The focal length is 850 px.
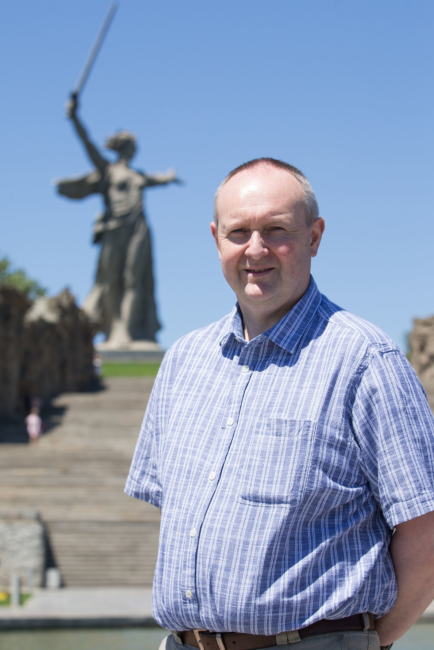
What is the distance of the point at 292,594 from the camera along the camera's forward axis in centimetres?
200

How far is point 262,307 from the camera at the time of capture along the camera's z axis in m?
2.34

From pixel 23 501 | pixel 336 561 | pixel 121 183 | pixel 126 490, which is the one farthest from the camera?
pixel 121 183

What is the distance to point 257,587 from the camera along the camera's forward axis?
6.62ft

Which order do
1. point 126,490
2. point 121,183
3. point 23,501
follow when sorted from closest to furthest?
1. point 126,490
2. point 23,501
3. point 121,183

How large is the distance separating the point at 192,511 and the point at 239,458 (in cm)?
19

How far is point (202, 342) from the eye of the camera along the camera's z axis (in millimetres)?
2552

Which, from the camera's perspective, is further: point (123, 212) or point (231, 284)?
point (123, 212)

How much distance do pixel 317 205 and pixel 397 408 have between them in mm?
650

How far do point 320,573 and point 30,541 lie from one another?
9.66 metres

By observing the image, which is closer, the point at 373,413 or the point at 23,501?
the point at 373,413

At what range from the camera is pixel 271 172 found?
2.30 m

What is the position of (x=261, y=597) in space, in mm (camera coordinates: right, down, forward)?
(105, 644, 2009)

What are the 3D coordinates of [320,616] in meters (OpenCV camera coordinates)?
(0.24, 0.68, 1.99)

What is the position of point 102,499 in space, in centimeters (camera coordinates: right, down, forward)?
(-175, 267, 1304)

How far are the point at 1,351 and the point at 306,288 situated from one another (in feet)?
61.7

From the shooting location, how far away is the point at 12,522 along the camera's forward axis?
11.1 m

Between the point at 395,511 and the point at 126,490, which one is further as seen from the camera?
the point at 126,490

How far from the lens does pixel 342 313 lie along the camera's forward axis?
232cm

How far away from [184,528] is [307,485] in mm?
361

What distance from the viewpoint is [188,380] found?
2.45m

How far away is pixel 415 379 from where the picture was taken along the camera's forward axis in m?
2.09

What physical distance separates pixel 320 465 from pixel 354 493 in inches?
4.2
